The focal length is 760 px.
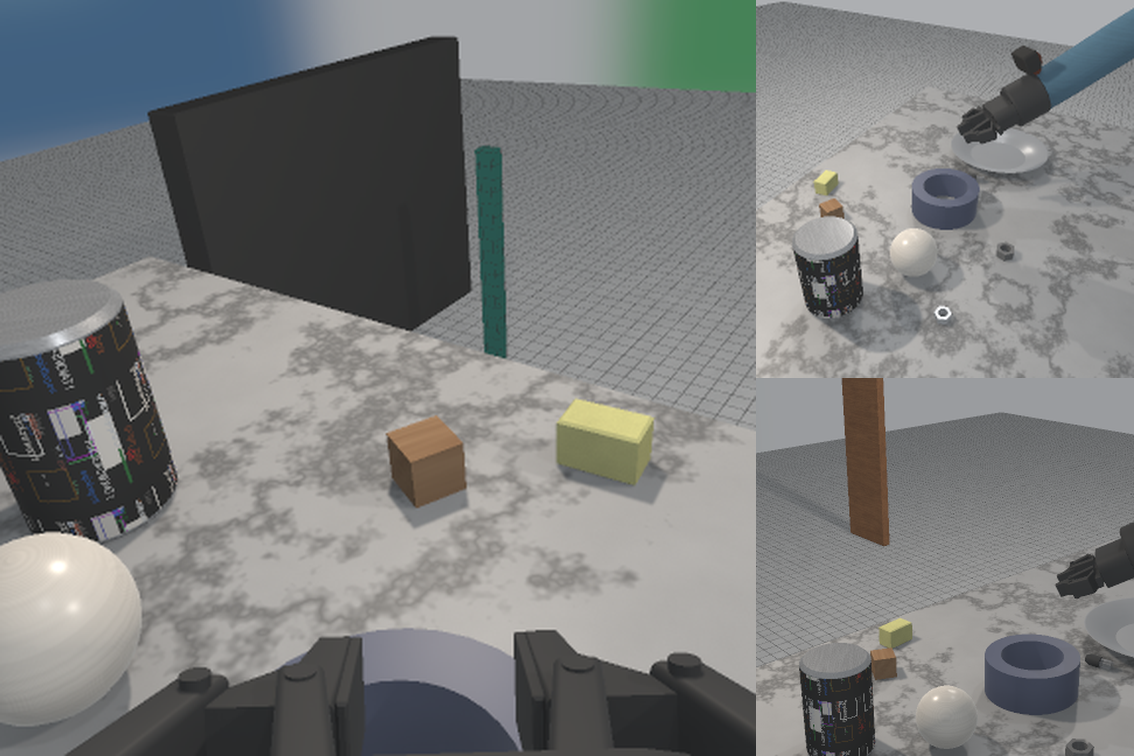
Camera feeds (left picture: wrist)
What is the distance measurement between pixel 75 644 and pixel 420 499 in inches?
6.43

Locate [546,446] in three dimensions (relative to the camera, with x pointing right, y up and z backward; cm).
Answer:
(8.9, -3.6, -39.6)

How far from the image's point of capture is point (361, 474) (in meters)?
0.40

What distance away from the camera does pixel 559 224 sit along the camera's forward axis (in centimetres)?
267.7

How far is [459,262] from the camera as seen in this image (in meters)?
2.17

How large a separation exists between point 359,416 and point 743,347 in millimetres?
1656

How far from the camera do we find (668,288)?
2.14 metres

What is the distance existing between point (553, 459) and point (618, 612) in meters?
0.10

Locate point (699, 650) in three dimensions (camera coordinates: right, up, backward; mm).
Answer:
(121, -102, -278)

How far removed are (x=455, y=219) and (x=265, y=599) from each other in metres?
1.87

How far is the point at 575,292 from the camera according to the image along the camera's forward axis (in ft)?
7.17

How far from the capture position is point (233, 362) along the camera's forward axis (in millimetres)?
514

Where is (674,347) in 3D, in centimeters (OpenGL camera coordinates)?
(74.2, 7.7, -185.8)

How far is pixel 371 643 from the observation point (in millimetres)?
241

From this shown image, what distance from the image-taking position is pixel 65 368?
0.32 meters

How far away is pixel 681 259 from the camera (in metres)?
2.31

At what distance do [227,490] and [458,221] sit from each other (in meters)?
1.81
